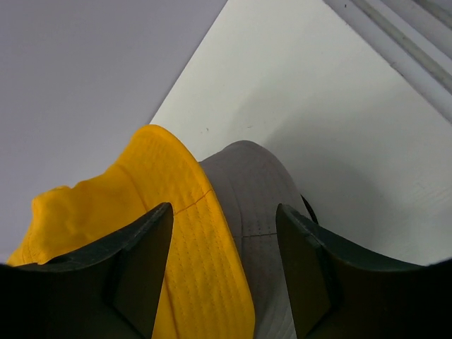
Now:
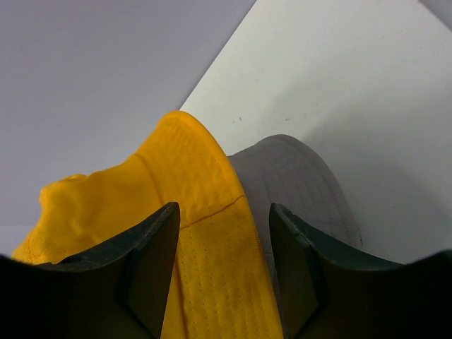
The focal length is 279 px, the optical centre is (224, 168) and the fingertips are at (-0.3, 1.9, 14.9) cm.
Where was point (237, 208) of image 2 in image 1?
[207, 200]
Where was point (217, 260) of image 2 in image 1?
[194, 243]
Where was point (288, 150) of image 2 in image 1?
[250, 153]
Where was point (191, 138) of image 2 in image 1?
[164, 146]
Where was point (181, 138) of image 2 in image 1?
[156, 148]
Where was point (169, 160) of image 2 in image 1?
[146, 167]
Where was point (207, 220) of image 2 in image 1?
[183, 213]
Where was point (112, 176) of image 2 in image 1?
[97, 183]
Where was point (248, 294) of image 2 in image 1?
[221, 268]
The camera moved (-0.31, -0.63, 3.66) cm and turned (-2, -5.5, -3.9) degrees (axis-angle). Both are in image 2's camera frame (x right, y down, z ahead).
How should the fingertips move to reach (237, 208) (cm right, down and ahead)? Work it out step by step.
Match in image 1: (207, 200)
Lens distortion: small
With the camera's turn undone = (207, 200) rotated by (2, 5.5, 3.9) degrees = (232, 190)
Shift in y = 190 - 208 = -18 px
Pixels from centre = 190 - 168 = 22 px
Depth = (focal length * move down - pixels from centre * move ahead) / shift = (279 * (-0.63) - 22 * 3.66) / (-18) = (-175.77 - 80.52) / (-18) = -256.29 / (-18) = 14.2 cm
Right of the camera = (x - centre x) * depth / focal length = (237 - 224) * 14.2 / 279 = 0.7 cm
Down from the camera = (y - centre y) * depth / focal length = (208 - 168) * 14.2 / 279 = 2.0 cm
From the fingertips = (right, down, depth) - fingertips = (0.7, 2.0, 14.2) - (-0.3, 1.9, 14.9) = (1.0, 0.1, -0.7) cm
Is that point where the fingertips would close? yes
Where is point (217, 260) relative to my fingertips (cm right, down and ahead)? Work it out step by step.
Match in image 1: (194, 243)
Lens distortion: small
With the camera's turn undone = (194, 243) rotated by (2, 5.5, 3.9) degrees = (216, 231)
Shift in y = 231 - 260 = -29 px
Pixels from centre = 231 - 168 = 63 px
Depth = (focal length * move down - pixels from centre * move ahead) / shift = (279 * (-0.63) - 63 * 3.66) / (-29) = (-175.77 - 230.58) / (-29) = -406.35 / (-29) = 14.0 cm
Right of the camera = (x - centre x) * depth / focal length = (217 - 224) * 14.0 / 279 = -0.4 cm
Down from the camera = (y - centre y) * depth / focal length = (260 - 168) * 14.0 / 279 = 4.6 cm
From the fingertips = (right, down, depth) - fingertips = (-0.4, 4.6, 14.0) - (-0.3, 1.9, 14.9) = (-0.1, 2.7, -0.9) cm
Is that point where the fingertips would close? maybe
